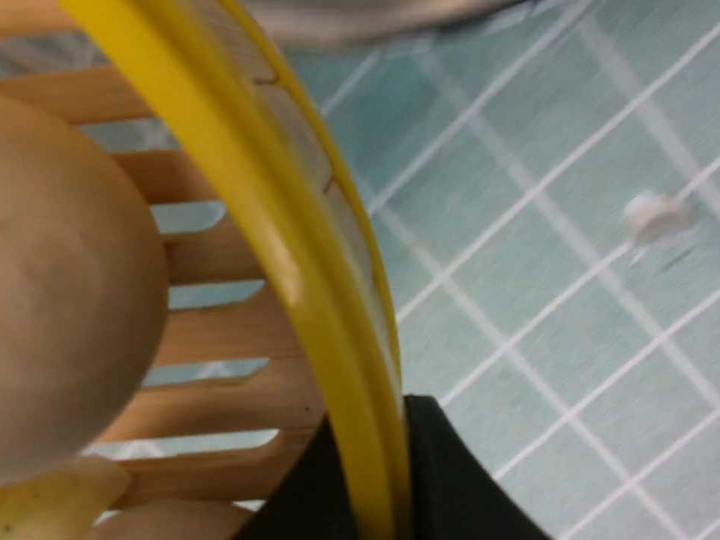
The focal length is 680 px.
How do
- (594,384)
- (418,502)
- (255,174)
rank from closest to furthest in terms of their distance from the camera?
(255,174) → (418,502) → (594,384)

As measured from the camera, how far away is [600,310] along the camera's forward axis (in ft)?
0.892

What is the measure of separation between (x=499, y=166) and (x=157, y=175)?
0.594 feet

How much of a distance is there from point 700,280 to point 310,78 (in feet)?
0.565

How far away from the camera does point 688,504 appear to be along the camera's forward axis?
0.285 metres

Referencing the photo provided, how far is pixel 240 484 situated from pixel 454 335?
0.170 metres

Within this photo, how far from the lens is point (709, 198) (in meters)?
0.261

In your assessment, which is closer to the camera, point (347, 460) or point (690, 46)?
point (347, 460)

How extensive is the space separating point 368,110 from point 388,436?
0.201 metres

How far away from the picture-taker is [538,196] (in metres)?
0.264

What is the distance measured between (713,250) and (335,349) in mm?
240

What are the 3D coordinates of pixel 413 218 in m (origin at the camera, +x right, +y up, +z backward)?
(0.021, 0.020, -0.269)

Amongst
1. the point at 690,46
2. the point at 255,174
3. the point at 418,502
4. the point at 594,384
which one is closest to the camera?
the point at 255,174

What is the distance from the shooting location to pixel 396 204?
269mm

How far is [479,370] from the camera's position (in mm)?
279

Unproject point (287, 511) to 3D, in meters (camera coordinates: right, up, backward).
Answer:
(-0.008, -0.028, -0.078)

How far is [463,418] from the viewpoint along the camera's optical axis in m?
0.283

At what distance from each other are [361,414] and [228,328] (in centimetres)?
4.3

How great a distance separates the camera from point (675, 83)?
0.829 ft

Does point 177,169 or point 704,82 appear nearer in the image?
point 177,169

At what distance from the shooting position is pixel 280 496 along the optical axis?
3.23 inches

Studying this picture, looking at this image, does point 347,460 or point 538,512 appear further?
point 538,512

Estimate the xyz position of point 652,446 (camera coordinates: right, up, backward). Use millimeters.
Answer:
(122, -74, -281)
